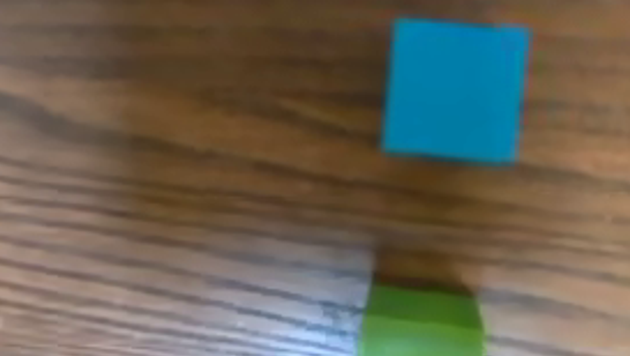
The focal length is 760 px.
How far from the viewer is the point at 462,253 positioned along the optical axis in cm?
18.1

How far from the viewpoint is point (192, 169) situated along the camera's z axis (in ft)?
0.619

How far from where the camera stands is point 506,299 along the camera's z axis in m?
0.181

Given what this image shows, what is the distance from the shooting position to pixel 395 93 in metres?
0.154

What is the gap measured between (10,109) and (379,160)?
9.4cm

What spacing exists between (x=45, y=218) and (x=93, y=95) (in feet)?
0.110

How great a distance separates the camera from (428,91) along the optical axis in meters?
0.153

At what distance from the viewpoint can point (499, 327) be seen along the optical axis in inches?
7.16

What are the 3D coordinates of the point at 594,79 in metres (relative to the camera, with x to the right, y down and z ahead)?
(0.066, -0.023, 0.175)

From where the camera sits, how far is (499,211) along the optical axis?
18.0cm

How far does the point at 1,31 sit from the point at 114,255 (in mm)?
63

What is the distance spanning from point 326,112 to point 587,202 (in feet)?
0.215

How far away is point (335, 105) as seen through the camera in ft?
0.597

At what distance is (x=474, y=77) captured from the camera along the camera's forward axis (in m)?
0.151

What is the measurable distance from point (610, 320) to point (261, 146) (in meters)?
0.094

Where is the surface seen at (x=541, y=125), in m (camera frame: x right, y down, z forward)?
(0.054, -0.012, 0.177)

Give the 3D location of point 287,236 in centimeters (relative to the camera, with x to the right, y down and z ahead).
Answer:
(-0.7, 1.4, 18.7)

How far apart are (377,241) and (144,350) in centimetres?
6.6
